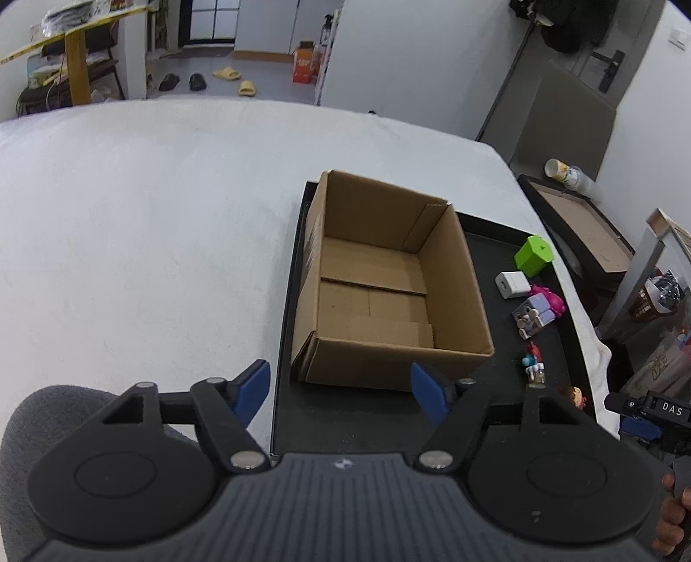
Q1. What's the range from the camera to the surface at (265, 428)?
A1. 25.4 centimetres

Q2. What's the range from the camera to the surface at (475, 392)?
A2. 8.7 centimetres

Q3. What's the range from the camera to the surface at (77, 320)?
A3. 26.3 centimetres

